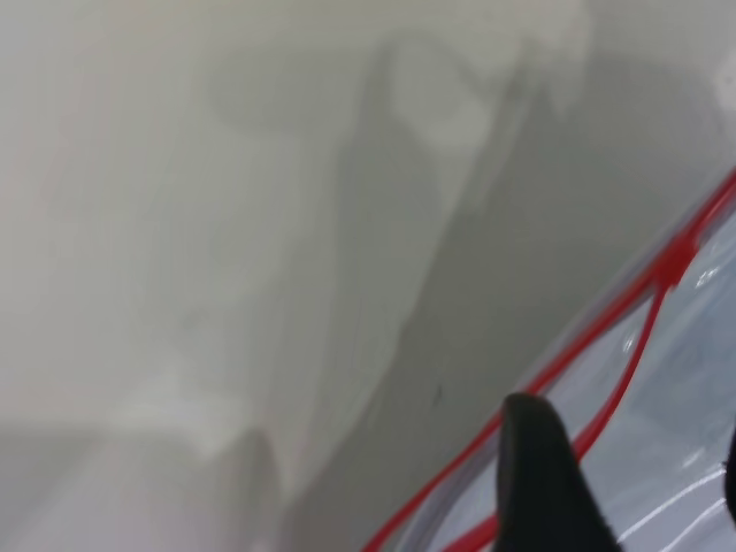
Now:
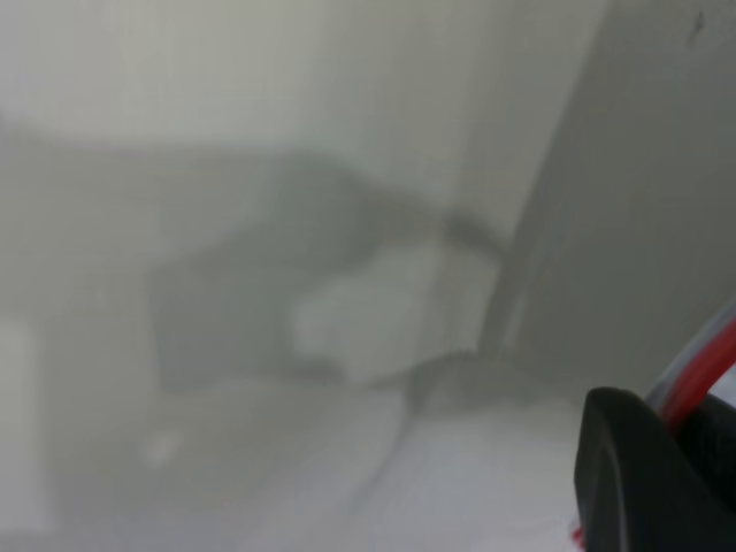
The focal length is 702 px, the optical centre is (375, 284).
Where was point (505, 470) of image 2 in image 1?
out of view
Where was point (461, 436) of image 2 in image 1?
out of view
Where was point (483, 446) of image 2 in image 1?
out of view
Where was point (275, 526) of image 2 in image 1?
out of view
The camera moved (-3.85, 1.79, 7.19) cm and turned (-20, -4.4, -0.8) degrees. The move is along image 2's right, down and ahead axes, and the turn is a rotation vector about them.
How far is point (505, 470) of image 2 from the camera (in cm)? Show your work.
Same point in image 1: out of view, so can't triangulate
Depth ≈ 17.2 cm
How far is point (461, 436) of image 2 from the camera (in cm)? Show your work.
Same point in image 1: out of view, so can't triangulate
Depth ≈ 16.7 cm
